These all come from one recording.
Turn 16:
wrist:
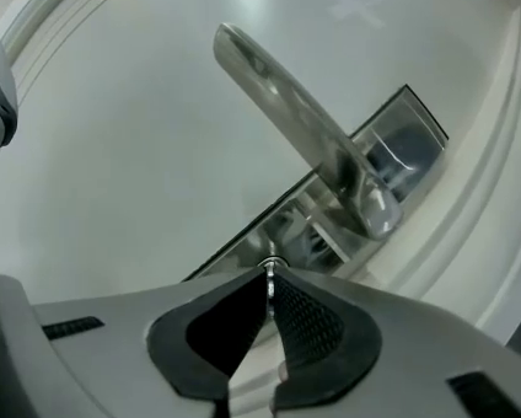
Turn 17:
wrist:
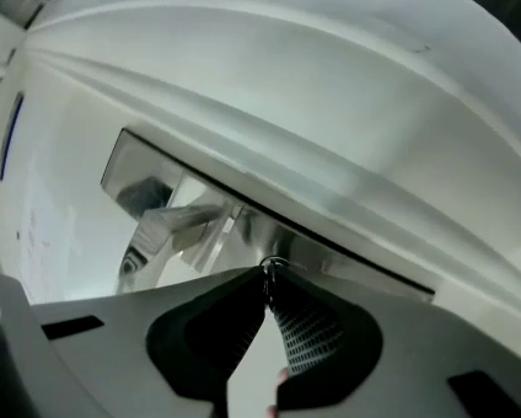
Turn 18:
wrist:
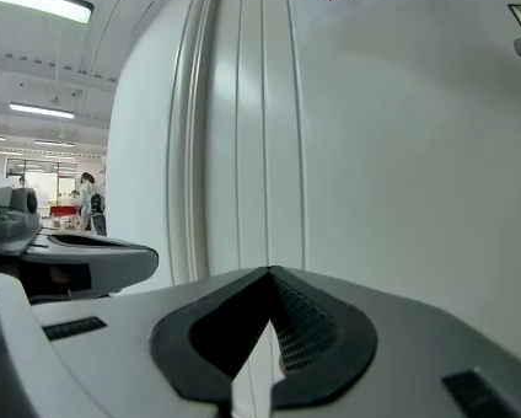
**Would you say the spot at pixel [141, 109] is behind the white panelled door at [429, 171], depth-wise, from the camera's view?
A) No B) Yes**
B

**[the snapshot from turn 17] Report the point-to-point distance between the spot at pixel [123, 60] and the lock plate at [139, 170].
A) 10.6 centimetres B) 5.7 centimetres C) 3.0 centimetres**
A

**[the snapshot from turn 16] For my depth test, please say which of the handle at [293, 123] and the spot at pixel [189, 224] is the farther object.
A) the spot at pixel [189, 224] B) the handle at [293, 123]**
A

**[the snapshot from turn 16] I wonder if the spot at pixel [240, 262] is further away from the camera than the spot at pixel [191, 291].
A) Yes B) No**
A

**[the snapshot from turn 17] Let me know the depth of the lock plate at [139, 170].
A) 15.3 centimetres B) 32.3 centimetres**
A

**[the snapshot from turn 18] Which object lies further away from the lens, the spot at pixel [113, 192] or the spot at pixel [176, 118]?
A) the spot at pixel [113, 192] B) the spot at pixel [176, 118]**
A

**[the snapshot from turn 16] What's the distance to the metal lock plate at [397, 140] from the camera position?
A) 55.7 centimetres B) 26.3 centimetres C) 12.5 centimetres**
C

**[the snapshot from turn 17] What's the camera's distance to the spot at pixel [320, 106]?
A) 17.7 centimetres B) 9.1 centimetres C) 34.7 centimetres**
B

